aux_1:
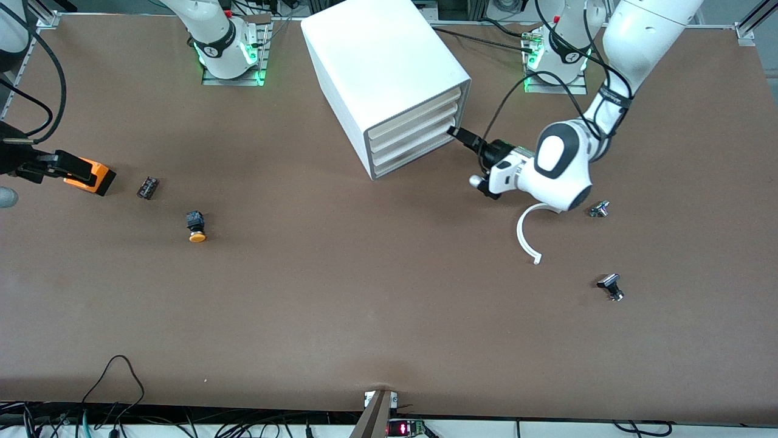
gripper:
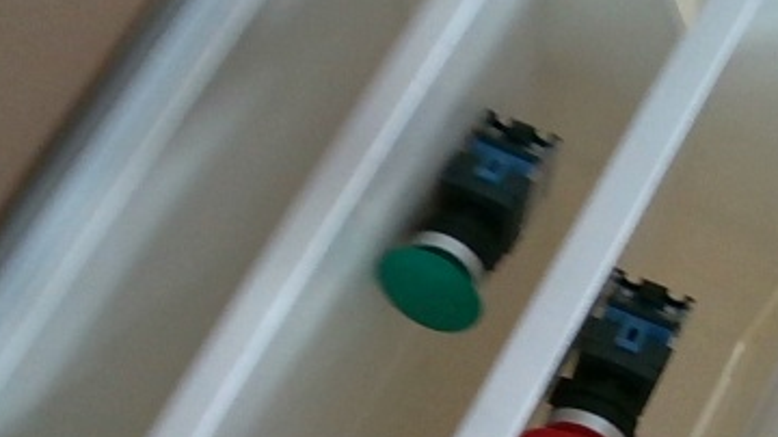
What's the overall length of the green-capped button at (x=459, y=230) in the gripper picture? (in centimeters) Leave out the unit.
7.9

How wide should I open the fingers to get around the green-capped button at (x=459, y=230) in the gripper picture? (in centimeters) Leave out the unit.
3.2

